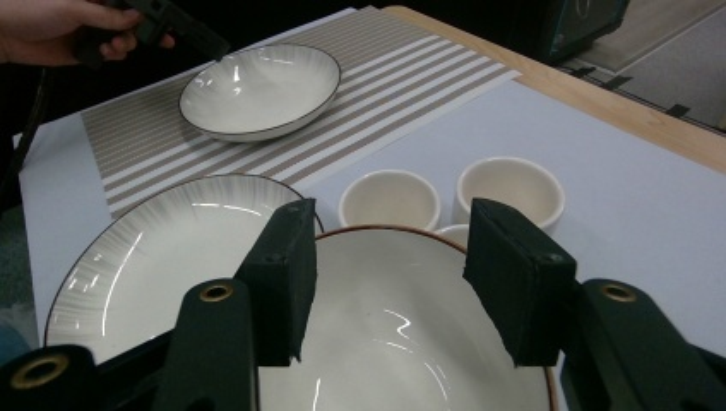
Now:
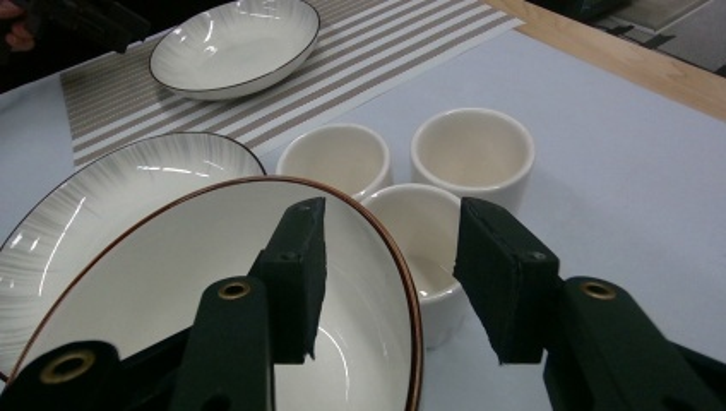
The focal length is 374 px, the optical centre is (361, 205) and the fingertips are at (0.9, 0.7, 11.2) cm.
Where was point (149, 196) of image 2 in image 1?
[196, 236]
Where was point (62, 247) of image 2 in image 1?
[118, 286]
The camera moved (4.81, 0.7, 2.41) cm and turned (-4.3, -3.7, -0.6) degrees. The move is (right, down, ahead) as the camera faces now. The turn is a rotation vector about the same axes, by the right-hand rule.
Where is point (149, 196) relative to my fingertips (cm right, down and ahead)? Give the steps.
Match in image 1: (196, 236)
Lens distortion: small
With the camera's turn undone = (196, 236) rotated by (4.3, 3.7, 0.6) degrees = (224, 206)
Shift in x = 224 − 149 = 75 px
Pixels from centre = 224 − 361 = -137 px
Depth = (focal length × move right − pixels from centre × move ahead) / shift = (374 × 4.81 − (-137) × 2.41) / 75 = (1798.94 − (-330.17)) / 75 = 2129.11 / 75 = 28.4 cm
Right of the camera = (x − centre x) × depth / focal length = (149 − 361) × 28.4 / 374 = -16.1 cm
Down from the camera = (y − centre y) × depth / focal length = (196 − 205) × 28.4 / 374 = -0.7 cm
Offset = (right, down, depth) − fingertips = (-16.1, -0.7, 28.4) − (0.9, 0.7, 11.2) = (-17.0, -1.4, 17.2) cm
Between the fingers? no
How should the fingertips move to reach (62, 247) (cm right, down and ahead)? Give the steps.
Match in image 1: (118, 286)
Lens distortion: small
With the camera's turn undone = (118, 286) rotated by (4.3, 3.7, 0.6) degrees = (153, 252)
Shift in x = 153 − 62 = 91 px
Pixels from centre = 153 − 361 = -208 px
Depth = (focal length × move right − pixels from centre × move ahead) / shift = (374 × 4.81 − (-208) × 2.41) / 91 = (1798.94 − (-501.28)) / 91 = 2300.22 / 91 = 25.3 cm
Right of the camera ≈ -20.5 cm
Down from the camera ≈ 2.9 cm
Offset = (right, down, depth) − fingertips = (-20.5, 2.9, 25.3) − (0.9, 0.7, 11.2) = (-21.4, 2.2, 14.1) cm
Between the fingers? no
